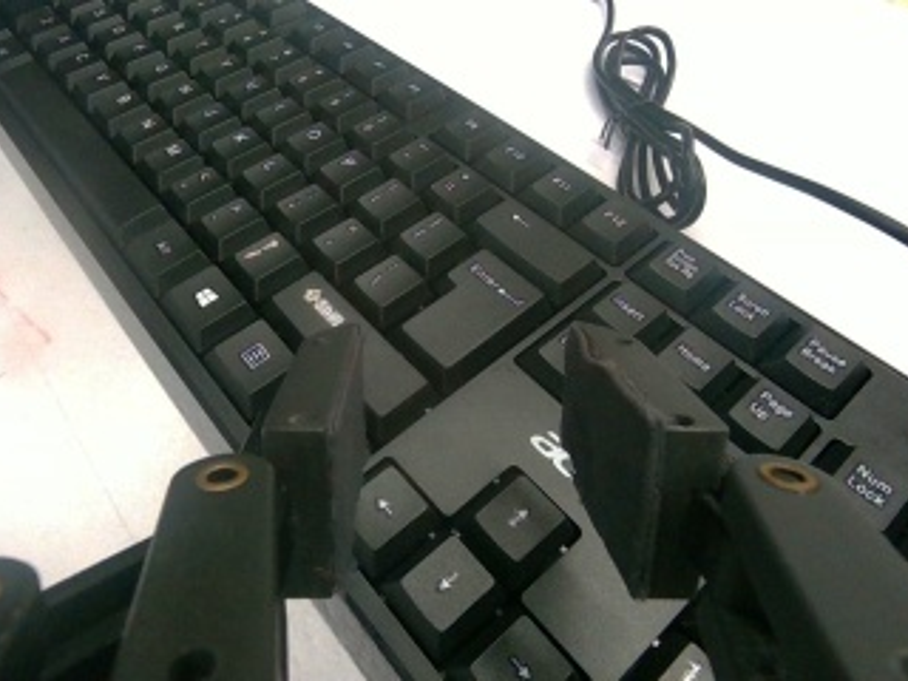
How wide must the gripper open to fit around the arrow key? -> 0.016 m
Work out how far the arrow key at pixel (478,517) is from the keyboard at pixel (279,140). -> 0.136 m
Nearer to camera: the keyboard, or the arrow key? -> the arrow key
